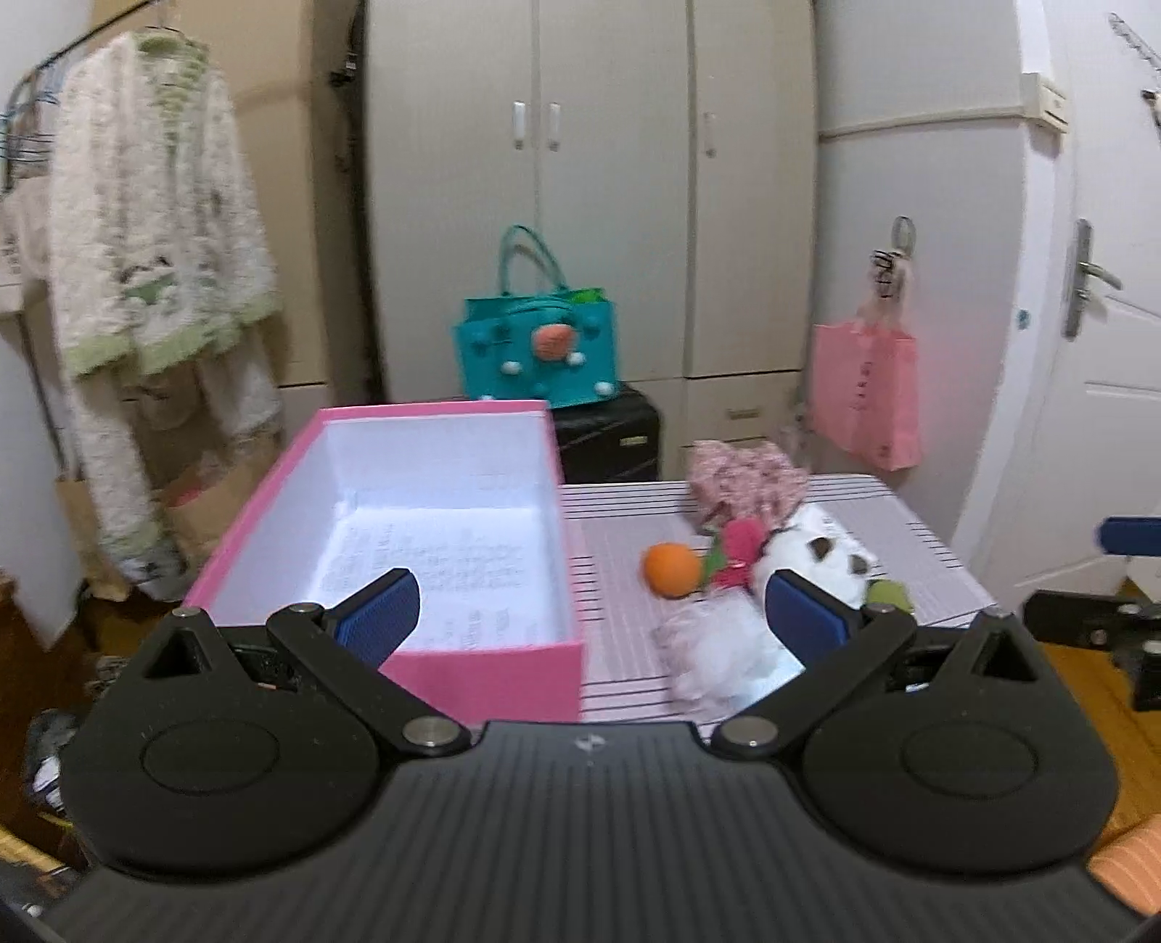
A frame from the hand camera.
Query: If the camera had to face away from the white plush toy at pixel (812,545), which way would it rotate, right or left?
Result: left
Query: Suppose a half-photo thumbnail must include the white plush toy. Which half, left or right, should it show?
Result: right
